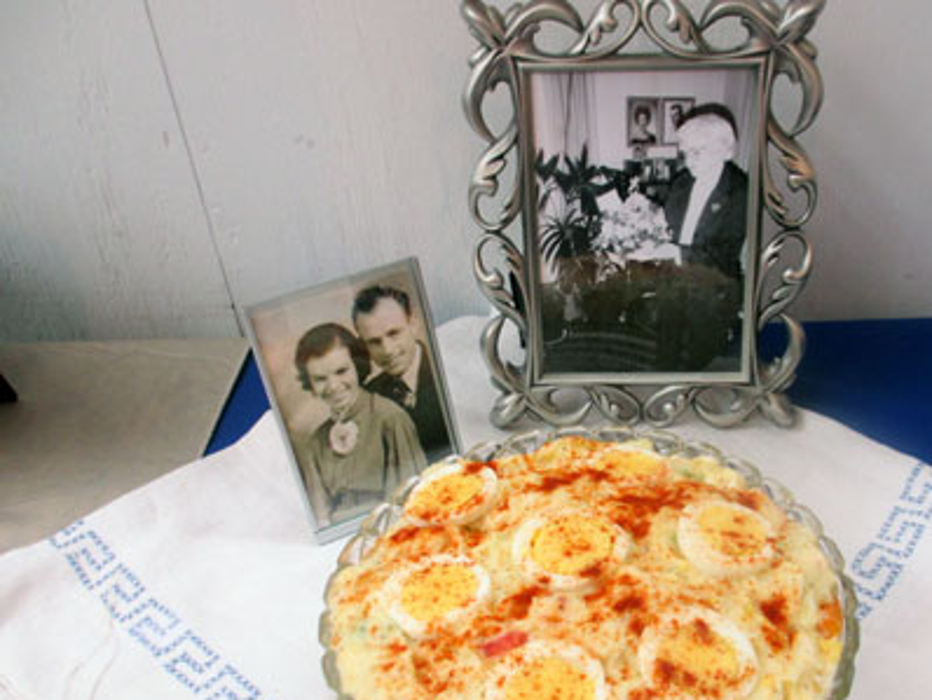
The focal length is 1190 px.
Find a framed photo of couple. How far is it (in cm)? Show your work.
Pixel: (354, 389)
Edges: (350, 277), (357, 525)
Size in the image = sqrt((357 - 350)^2 + (525 - 277)^2) = 248 px
True size ≈ 12.5 cm
Distance = focal length * true size / size in the image = 1190 * 12.5 / 248 = 60.0 cm
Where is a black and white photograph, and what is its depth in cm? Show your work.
Pixel: (642, 221)
Edges: (635, 382), (649, 69)
Size in the image = sqrt((649 - 635)^2 + (382 - 69)^2) = 313 px
True size ≈ 16.6 cm
Distance = focal length * true size / size in the image = 1190 * 16.6 / 313 = 63.1 cm
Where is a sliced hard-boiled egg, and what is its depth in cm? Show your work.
Pixel: (549, 694)
Edges: (488, 691), (607, 698)
Size in the image = sqrt((607 - 488)^2 + (698 - 691)^2) = 119 px
True size ≈ 4.7 cm
Distance = focal length * true size / size in the image = 1190 * 4.7 / 119 = 47.0 cm
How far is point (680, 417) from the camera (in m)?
0.68
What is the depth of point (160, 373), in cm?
74.1
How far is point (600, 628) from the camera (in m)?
0.49
